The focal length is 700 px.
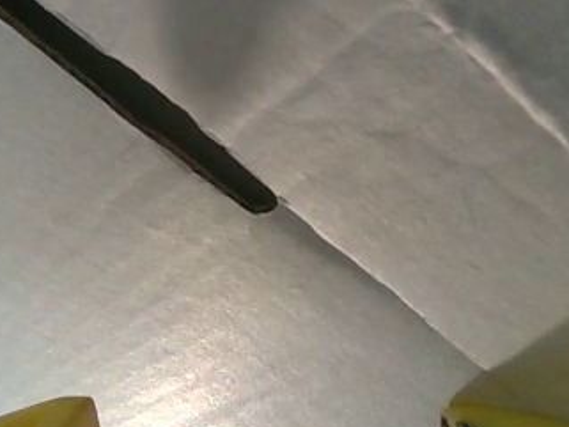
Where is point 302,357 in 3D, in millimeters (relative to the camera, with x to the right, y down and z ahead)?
(2, 20, 97)

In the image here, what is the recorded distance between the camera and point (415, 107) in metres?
0.07

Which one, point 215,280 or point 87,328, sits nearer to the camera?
point 215,280

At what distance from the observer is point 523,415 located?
3.38 inches

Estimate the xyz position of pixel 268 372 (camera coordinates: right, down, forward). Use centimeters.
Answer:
(-0.2, 2.3, 10.3)

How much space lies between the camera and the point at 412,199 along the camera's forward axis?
0.07 meters

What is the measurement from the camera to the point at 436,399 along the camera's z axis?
0.302ft

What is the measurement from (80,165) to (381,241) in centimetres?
4.0

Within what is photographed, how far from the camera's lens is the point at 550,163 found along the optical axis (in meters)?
0.06

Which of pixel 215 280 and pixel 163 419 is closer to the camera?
pixel 215 280

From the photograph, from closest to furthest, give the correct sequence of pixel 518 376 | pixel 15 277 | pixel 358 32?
1. pixel 358 32
2. pixel 518 376
3. pixel 15 277

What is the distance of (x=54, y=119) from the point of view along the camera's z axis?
0.279ft

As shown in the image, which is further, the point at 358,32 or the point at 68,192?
the point at 68,192

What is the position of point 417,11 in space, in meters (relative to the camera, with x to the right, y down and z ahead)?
(0.011, -0.017, 0.059)

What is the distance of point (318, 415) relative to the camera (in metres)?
0.11

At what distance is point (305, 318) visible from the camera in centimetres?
9.1

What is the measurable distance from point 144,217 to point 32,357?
0.193 ft

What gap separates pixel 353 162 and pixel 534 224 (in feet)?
0.06

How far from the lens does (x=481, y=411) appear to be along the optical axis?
0.09 meters

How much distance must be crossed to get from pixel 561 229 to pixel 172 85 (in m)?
0.04

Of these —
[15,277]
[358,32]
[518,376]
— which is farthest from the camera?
[15,277]
